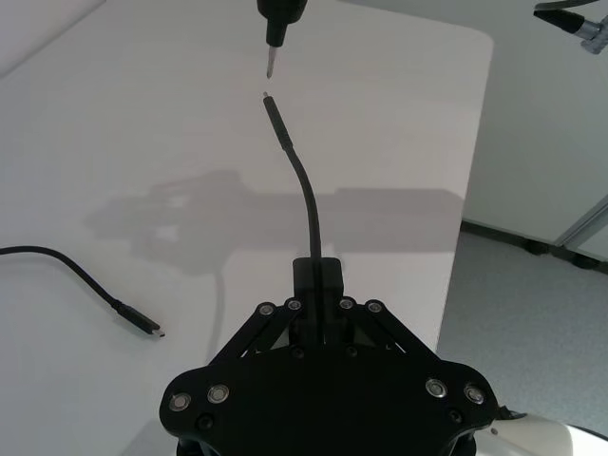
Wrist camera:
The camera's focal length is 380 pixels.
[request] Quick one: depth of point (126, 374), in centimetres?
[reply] 23.1
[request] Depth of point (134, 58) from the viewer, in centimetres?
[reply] 43.6
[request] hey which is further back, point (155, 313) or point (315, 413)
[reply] point (155, 313)
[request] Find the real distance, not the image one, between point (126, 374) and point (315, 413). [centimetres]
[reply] 18.1
